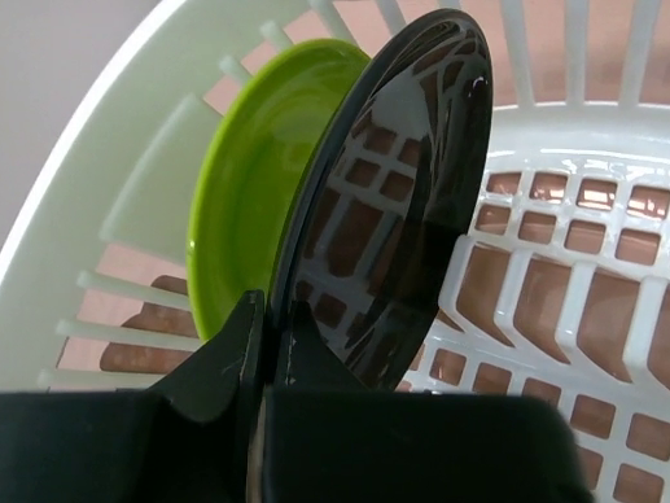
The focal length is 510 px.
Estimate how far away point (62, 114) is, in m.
0.39
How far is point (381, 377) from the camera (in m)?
0.20
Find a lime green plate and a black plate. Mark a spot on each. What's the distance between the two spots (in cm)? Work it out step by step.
Lime green plate: pixel (266, 139), depth ≈ 18.3 cm
Black plate: pixel (384, 204), depth ≈ 16.9 cm
Difference in the image plane ≈ 4.7 cm
Depth difference = 18.3 - 16.9 = 1.4 cm
Straight-line distance = √(difference in the image plane² + depth difference²) = √(4.7² + 1.4²) = 4.9 cm
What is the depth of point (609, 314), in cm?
20.9
